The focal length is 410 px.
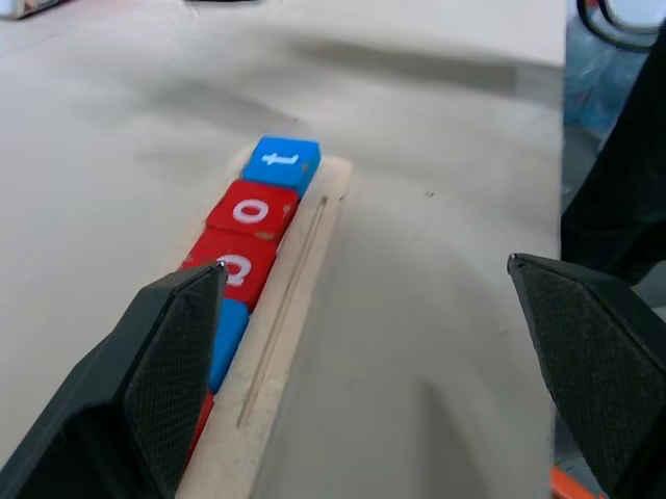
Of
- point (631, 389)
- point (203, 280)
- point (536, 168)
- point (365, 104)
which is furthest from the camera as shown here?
point (365, 104)

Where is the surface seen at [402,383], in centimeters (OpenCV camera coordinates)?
(2.2, 4.3, 13.2)

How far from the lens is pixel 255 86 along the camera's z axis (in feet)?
0.894

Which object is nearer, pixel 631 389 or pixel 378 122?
pixel 631 389

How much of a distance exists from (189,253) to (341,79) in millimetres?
186

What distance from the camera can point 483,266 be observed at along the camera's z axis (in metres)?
0.169

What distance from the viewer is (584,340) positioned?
0.240 ft

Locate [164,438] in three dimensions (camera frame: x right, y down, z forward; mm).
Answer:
(-27, 31, 66)

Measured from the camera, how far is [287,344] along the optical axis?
14.0 centimetres

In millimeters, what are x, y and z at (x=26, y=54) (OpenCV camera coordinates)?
(-224, -144, 296)

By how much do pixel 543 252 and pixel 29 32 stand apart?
404 mm

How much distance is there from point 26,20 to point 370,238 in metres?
0.368

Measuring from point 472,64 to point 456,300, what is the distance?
238 mm

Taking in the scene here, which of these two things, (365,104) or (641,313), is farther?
(365,104)

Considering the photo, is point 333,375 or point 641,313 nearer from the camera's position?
point 641,313

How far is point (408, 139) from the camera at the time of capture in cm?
23.5

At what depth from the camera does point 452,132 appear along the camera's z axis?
24.4 centimetres

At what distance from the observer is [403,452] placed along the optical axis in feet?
0.385

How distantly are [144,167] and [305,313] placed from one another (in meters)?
0.122

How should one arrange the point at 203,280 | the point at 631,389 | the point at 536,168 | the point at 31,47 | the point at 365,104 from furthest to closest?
the point at 31,47
the point at 365,104
the point at 536,168
the point at 203,280
the point at 631,389

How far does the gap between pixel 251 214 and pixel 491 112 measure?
0.182 meters

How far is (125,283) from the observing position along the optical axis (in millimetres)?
158

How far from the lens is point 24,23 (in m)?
0.335
